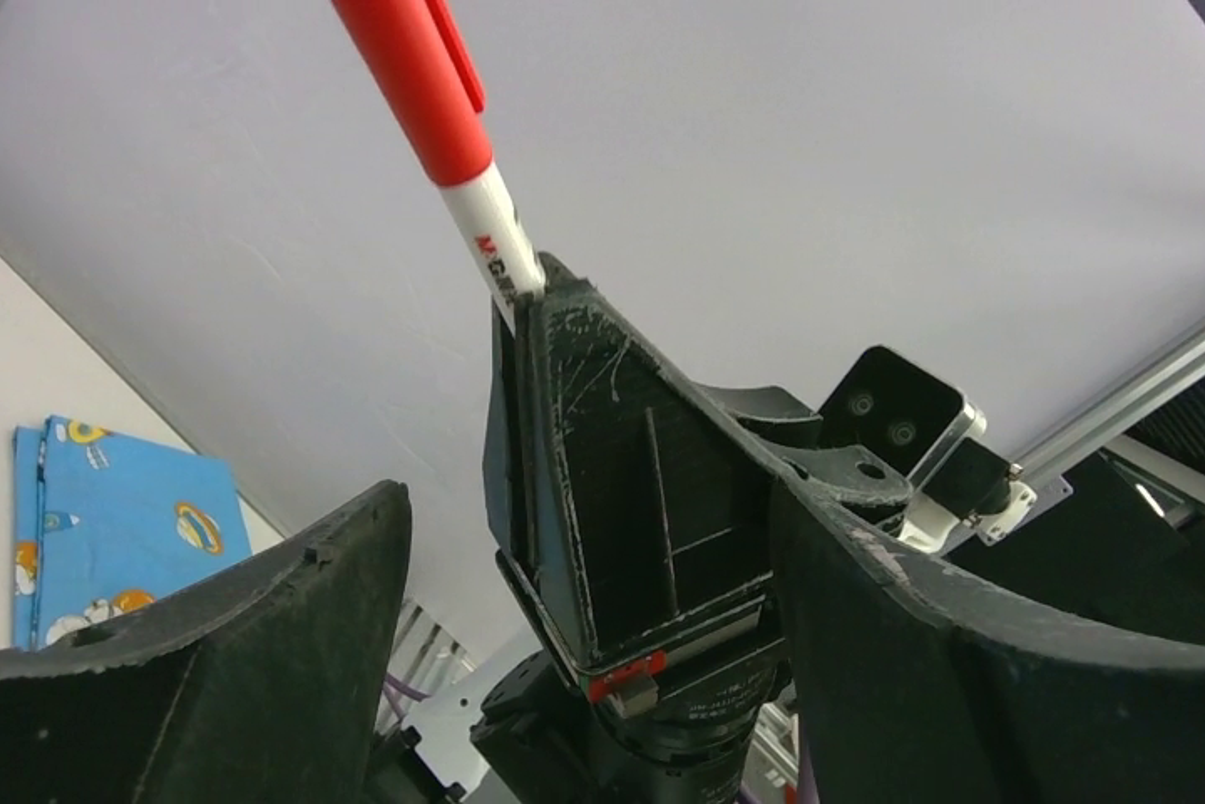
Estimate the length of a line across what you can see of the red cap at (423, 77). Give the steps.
Actual size ≈ 1.3 cm
Endpoints: (387, 98), (467, 54)
Apparent size = √((467 - 387)² + (98 - 54)²) = 91 px
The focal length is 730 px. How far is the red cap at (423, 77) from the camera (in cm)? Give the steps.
Distance = focal length · actual size / apparent size = 730 · 1.3 / 91 = 10.4 cm
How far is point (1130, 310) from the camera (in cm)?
66.6
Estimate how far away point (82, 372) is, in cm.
67.6
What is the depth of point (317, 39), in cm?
68.4
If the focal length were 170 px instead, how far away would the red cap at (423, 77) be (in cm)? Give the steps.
Distance = focal length · actual size / apparent size = 170 · 1.3 / 91 = 2.4 cm
